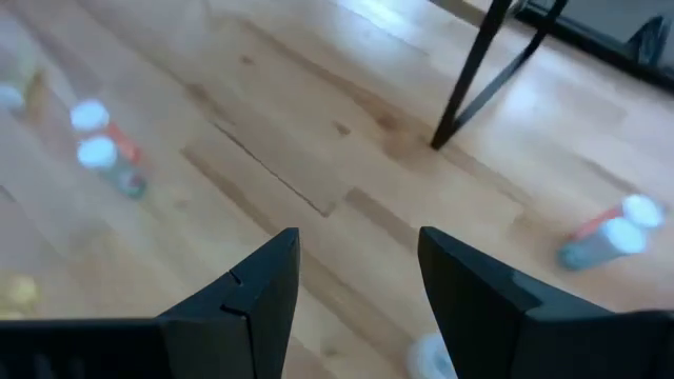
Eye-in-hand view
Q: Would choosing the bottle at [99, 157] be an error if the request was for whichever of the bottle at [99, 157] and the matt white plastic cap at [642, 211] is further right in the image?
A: Yes
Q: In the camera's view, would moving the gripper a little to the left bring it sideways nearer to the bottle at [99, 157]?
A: Yes
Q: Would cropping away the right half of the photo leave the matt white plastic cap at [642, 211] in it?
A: No
